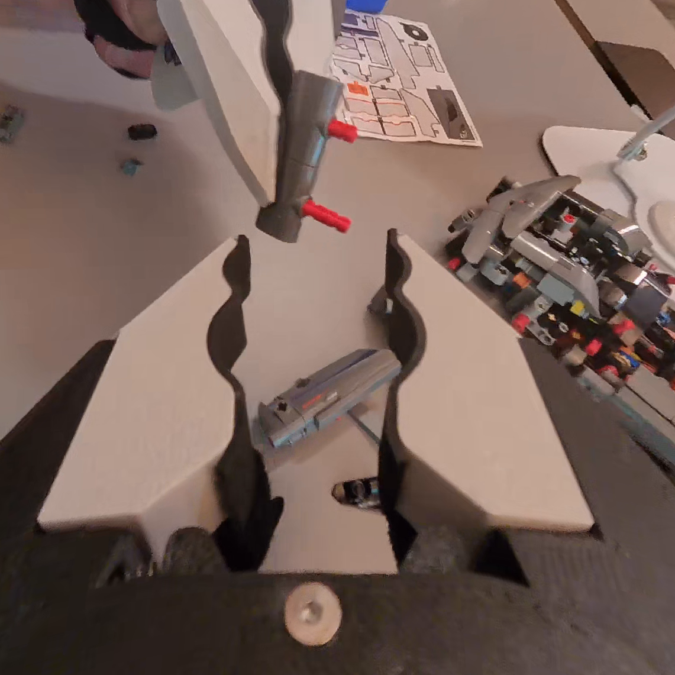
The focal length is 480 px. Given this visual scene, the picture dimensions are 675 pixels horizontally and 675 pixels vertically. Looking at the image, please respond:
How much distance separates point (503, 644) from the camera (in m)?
0.05

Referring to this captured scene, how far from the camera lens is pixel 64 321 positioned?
0.687 ft

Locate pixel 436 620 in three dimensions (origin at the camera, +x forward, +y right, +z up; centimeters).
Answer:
(5.3, 1.0, -2.8)

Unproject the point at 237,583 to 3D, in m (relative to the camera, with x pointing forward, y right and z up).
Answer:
(0.055, -0.011, -0.026)

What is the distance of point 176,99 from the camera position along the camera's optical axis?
15.4 cm

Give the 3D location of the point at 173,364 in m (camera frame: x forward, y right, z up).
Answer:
(0.086, -0.030, -0.004)

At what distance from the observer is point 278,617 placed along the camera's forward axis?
0.05 meters

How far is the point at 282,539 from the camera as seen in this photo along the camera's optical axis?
8.04 inches

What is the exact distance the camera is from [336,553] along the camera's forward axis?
209 mm

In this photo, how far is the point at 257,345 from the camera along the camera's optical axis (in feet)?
0.77

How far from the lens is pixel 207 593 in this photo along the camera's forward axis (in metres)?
0.05

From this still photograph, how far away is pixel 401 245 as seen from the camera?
0.406ft
